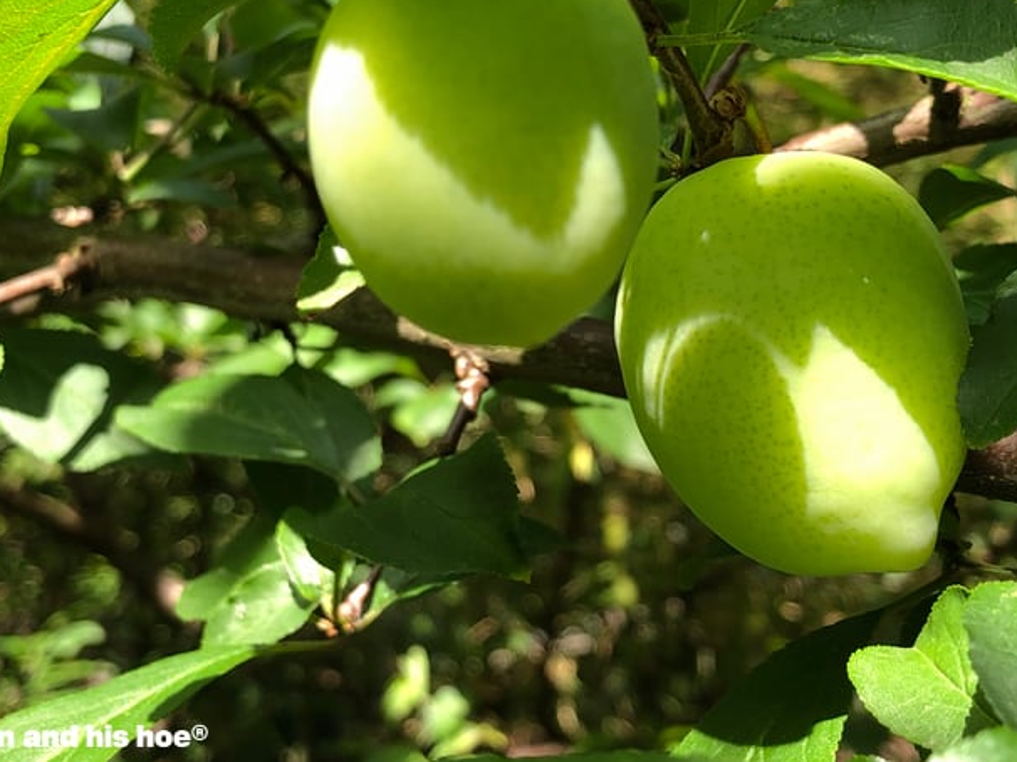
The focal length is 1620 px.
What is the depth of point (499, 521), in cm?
23.4
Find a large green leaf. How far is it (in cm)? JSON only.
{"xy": [933, 37], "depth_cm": 17.0}
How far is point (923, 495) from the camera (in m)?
0.184
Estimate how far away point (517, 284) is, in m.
0.155
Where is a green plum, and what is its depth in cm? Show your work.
Location: (797, 361)
Edges: (740, 160), (861, 569)
Apparent size = sqrt((861 - 740)^2 + (569 - 160)^2) = 427 px
Physical size ≈ 4.8 cm
Depth = focal length * physical size / apparent size = 1620 * 4.8 / 427 = 18.2 cm
